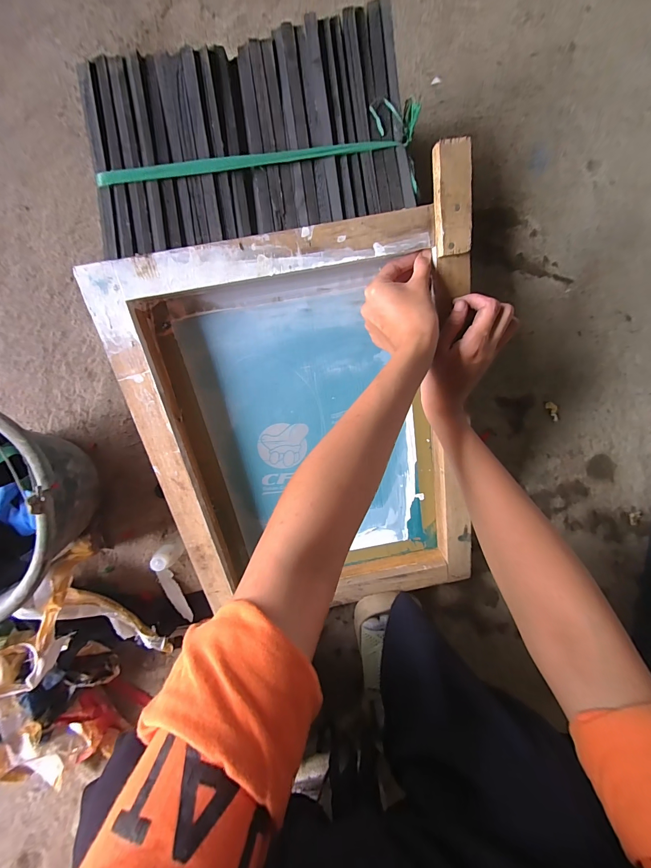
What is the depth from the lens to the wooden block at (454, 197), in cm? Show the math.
Edge pixels: (452, 137), (452, 256)
Actual span across the line of sight ≈ 11.0 cm
Span in pixels = 256 - 137 = 119 px
Focal length ≈ 330 px
Depth = focal length × actual span / span in pixels = 330 × 11.0 / 119 = 30.5 cm
